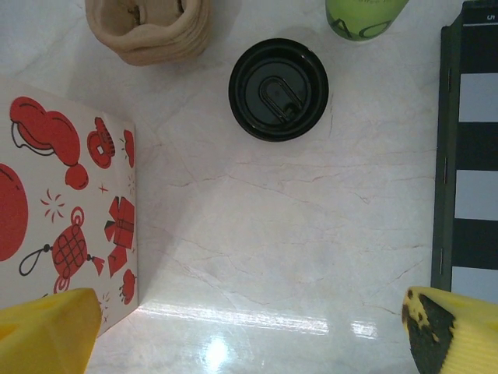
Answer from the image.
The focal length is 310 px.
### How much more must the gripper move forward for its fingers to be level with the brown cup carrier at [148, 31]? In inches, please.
Approximately 8.8 in

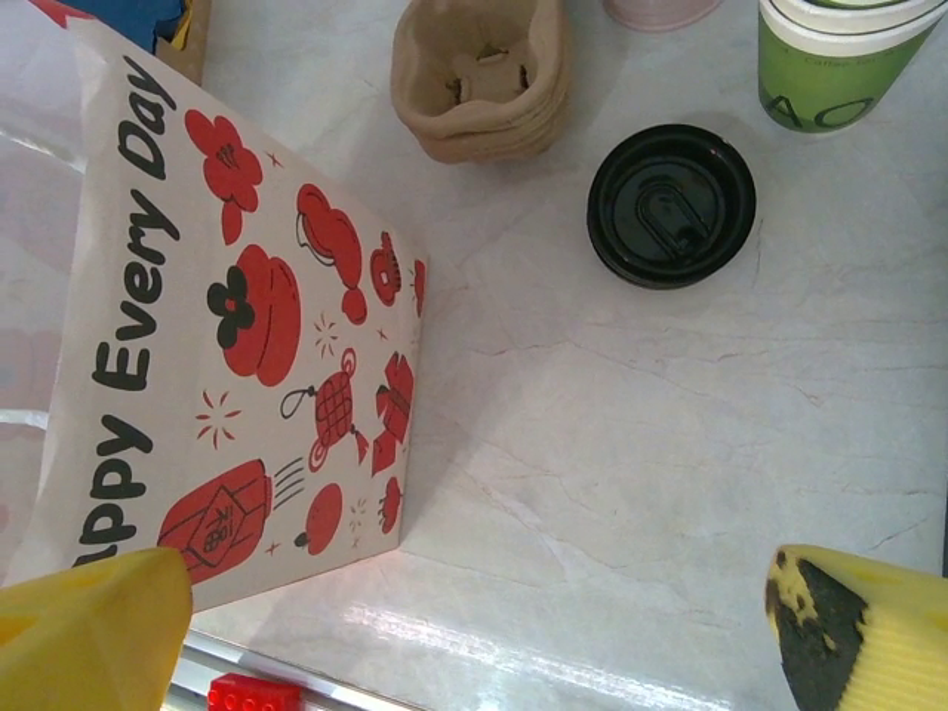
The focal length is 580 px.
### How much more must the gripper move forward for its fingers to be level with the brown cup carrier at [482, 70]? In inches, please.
Approximately 14.4 in

